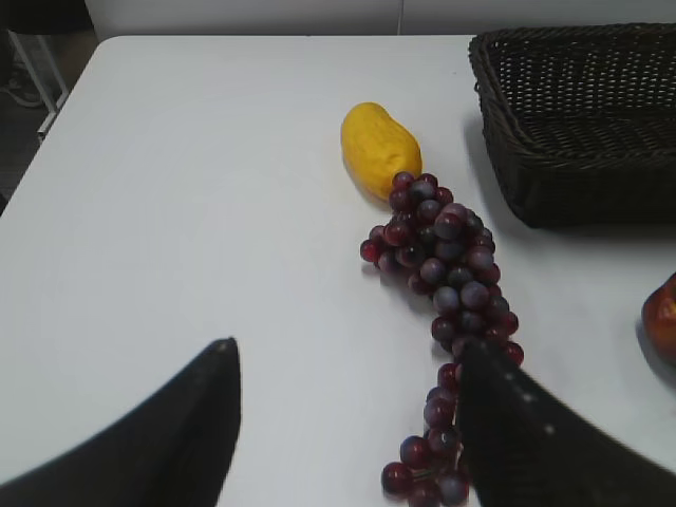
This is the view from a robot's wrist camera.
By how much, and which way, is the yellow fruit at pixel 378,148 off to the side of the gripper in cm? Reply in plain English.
Best guess: 3.0 cm to the right.

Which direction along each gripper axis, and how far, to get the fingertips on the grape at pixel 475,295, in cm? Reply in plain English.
Move 8.4 cm to the right, 7.9 cm down and 19.9 cm forward.

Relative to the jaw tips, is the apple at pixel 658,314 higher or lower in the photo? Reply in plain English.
The apple at pixel 658,314 is higher in the photo.

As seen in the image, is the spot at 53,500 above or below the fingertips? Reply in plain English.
The spot at 53,500 appears below the fingertips in the image.

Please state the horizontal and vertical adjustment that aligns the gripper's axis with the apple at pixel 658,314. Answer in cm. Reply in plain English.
The in-plane displacement from the gripper axis to the apple at pixel 658,314 amounts to 21.0 cm to the right and 9.9 cm down.

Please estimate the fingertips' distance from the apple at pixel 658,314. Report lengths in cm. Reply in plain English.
I'd put it at 31.4 cm.

